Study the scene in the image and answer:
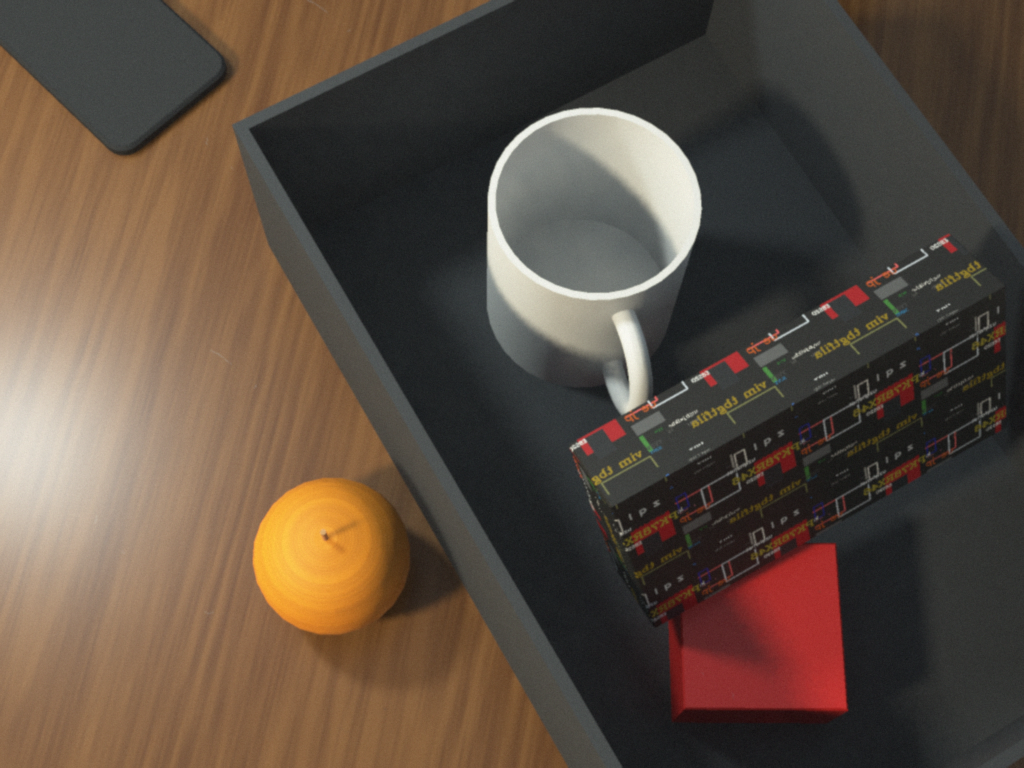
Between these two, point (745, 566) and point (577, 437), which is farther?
point (577, 437)

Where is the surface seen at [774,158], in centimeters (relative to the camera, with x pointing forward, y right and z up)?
(77.6, 13.4, 11.5)

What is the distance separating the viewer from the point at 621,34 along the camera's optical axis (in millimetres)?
750

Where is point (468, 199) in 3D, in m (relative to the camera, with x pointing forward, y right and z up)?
(0.765, -0.022, 0.093)

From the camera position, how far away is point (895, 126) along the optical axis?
0.67 m

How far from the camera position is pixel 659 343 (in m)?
0.73

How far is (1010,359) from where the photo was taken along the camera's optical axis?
0.68 metres

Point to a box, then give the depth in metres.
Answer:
(764, 646), 0.648 metres

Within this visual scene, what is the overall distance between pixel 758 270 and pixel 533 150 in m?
0.15

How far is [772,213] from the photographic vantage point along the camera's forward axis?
2.512 feet

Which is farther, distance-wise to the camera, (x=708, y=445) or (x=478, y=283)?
(x=478, y=283)

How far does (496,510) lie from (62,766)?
22.4cm

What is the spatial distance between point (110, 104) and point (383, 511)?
272mm

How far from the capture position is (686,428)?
584 millimetres

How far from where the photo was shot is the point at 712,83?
31.13 inches

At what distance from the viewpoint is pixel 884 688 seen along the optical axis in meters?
0.69

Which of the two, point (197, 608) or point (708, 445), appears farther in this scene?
point (197, 608)

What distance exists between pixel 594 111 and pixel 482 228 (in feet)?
0.39
